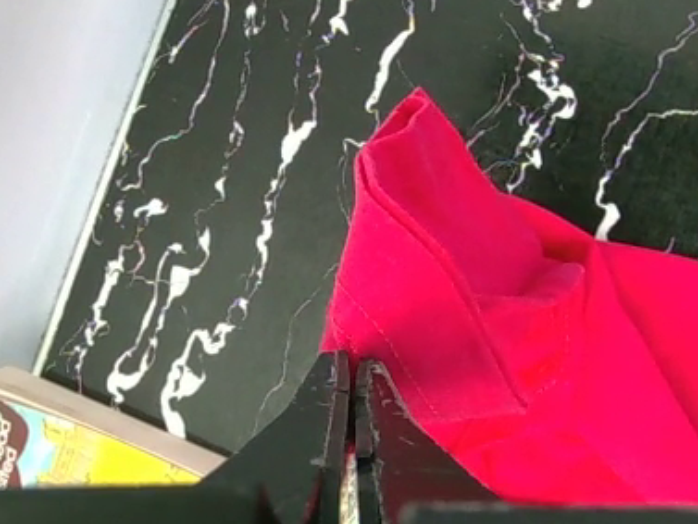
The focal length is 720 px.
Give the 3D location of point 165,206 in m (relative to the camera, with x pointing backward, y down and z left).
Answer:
(-0.444, -0.034, 0.112)

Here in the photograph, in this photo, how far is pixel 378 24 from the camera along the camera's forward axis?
404 millimetres

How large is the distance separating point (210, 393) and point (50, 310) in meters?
0.13

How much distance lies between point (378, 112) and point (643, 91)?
137 millimetres

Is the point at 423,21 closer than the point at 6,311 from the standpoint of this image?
Yes

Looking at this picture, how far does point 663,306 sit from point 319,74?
0.731 feet

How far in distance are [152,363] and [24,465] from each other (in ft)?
0.33

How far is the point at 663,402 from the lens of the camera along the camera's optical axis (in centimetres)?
31.8

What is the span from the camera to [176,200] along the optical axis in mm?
442

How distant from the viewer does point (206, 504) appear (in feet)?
0.12

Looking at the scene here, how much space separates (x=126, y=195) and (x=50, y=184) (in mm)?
54

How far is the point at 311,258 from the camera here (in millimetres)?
409

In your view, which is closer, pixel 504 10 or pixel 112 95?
pixel 504 10

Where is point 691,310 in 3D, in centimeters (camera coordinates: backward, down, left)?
(-32.5, 2.2, -15.7)

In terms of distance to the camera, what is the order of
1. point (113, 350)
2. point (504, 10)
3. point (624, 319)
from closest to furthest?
point (624, 319)
point (504, 10)
point (113, 350)

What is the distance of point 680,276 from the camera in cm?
33.0

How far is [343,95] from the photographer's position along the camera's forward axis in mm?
408

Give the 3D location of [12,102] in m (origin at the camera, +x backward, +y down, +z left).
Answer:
(-0.423, -0.092, 0.195)

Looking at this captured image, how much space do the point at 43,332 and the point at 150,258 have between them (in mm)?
94

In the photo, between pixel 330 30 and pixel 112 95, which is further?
pixel 112 95

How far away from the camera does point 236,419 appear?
0.42 metres

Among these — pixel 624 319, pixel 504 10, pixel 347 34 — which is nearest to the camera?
pixel 624 319

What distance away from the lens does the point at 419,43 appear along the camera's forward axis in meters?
0.40
